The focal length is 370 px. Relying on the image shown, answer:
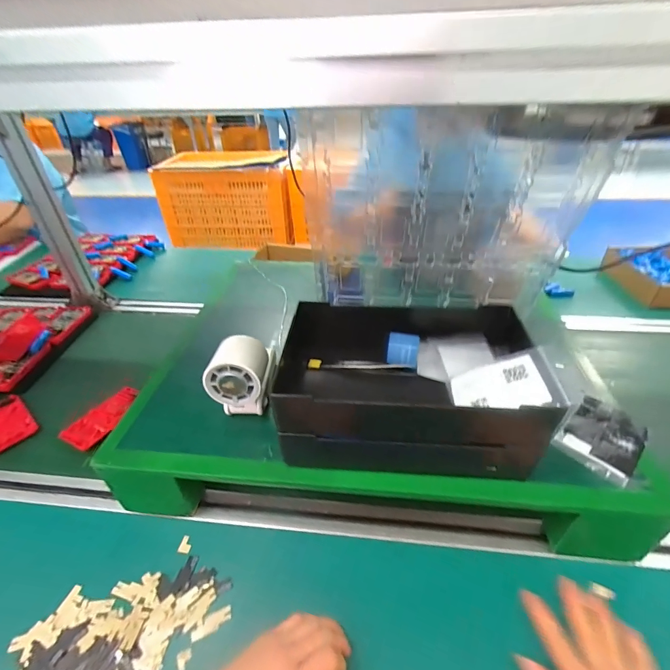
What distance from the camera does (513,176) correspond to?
0.33 metres

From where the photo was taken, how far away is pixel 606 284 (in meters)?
0.81

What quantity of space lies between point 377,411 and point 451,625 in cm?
22.7

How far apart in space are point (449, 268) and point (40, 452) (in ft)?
2.23

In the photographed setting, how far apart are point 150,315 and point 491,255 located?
726 mm

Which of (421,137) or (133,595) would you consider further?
(133,595)

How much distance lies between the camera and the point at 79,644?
0.36 metres

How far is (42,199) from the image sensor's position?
683 mm

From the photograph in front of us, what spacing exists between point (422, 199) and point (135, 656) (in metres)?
0.52

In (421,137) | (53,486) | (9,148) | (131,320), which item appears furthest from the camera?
(131,320)

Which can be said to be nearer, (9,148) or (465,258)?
(465,258)

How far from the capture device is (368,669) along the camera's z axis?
36.8cm

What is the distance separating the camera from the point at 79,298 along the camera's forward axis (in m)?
0.82

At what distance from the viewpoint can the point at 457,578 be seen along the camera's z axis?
1.314ft

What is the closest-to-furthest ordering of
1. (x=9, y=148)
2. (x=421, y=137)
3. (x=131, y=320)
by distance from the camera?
(x=421, y=137) → (x=9, y=148) → (x=131, y=320)

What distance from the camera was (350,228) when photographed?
37.8 centimetres

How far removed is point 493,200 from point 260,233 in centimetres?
162.0

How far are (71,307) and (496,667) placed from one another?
95.2 centimetres

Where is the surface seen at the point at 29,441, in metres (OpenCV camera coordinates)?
(-0.480, 0.168, 0.583)

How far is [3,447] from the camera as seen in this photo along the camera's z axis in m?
0.55

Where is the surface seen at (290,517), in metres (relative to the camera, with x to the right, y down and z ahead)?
(-0.056, 0.228, 0.465)

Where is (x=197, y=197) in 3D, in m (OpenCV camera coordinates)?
(-0.630, -0.627, 1.696)

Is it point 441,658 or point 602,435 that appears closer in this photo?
point 441,658
